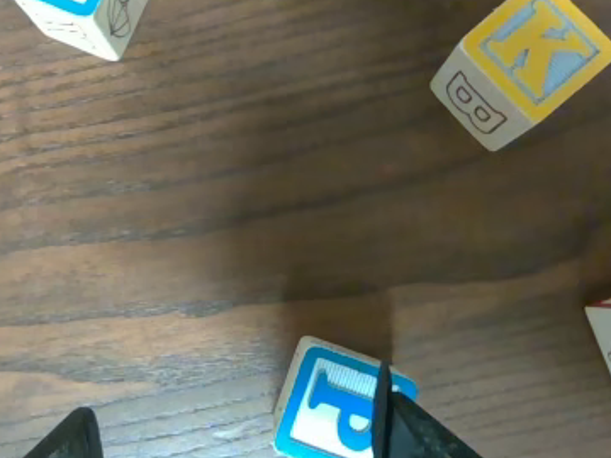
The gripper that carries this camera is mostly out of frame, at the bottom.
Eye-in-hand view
(1) Depth to the cube at column 328, row 390, please. Give it in cm. Format: JSON
Solution: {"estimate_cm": 14.0}
(2) does the gripper need to shift left to line up with the block at column 532, row 55
Format: JSON
Solution: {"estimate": false}
(3) If the gripper were to line up with the cube at column 328, row 390, would it shift left or right? Format: JSON
Solution: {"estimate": "right"}
(4) Robot self-check: advance 20 cm in gripper direction; still short of the block at column 532, row 55? Format: JSON
Solution: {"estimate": false}
